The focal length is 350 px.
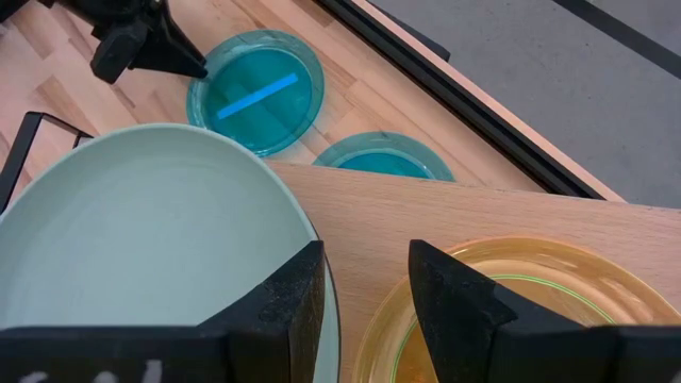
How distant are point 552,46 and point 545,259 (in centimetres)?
138.5

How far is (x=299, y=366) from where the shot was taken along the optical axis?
65 mm

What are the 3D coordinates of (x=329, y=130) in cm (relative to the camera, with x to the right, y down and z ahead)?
(-1.1, -6.9, 37.5)

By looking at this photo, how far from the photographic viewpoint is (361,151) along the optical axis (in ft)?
1.185

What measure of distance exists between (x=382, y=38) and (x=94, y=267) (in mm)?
341

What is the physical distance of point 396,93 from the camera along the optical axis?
0.376 meters

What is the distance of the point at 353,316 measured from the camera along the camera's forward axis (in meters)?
0.184

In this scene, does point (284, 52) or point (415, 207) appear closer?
point (415, 207)

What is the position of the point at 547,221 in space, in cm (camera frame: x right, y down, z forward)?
(11.1, 1.5, 18.3)

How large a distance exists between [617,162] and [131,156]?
1.381m

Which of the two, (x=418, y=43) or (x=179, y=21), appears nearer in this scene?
(x=418, y=43)

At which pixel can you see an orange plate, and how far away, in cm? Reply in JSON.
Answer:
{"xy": [562, 295], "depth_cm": 17.0}

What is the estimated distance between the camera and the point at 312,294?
0.247 feet

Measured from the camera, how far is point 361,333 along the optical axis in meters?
0.181

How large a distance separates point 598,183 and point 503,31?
3.935 feet

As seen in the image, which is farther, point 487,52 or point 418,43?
point 487,52

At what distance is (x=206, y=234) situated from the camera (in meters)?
0.182

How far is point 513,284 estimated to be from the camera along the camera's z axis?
0.572 feet
